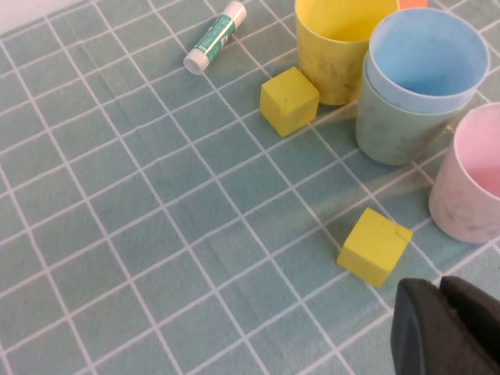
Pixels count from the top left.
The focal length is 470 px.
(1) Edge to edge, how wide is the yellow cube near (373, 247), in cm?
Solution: 3.6 cm.
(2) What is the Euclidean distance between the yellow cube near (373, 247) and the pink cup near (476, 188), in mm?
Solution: 73 mm.
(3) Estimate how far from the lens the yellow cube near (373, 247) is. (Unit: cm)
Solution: 31.7 cm.
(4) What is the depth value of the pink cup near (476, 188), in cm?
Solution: 28.8 cm.
